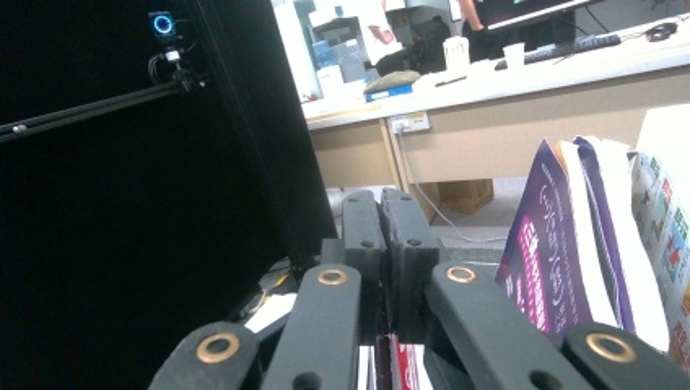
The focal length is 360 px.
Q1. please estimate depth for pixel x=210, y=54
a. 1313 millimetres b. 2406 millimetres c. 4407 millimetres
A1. a.

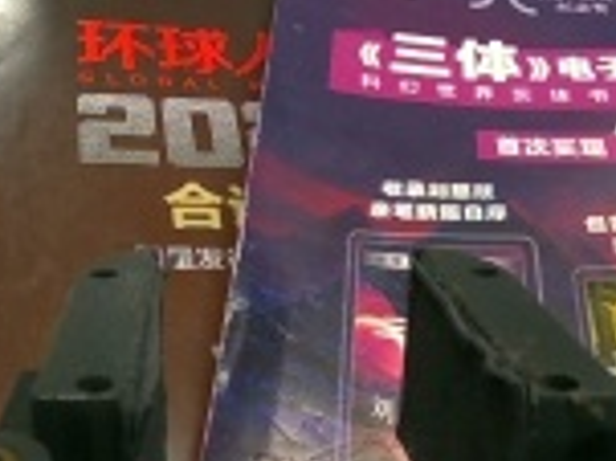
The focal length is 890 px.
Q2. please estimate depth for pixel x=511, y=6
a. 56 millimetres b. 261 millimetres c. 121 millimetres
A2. b.

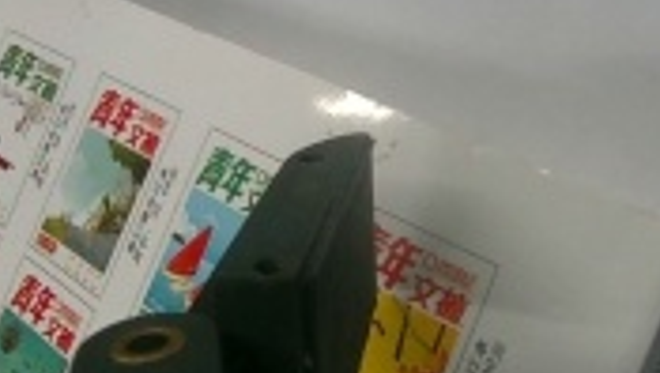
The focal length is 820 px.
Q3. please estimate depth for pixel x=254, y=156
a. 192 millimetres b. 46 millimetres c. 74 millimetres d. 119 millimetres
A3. d.

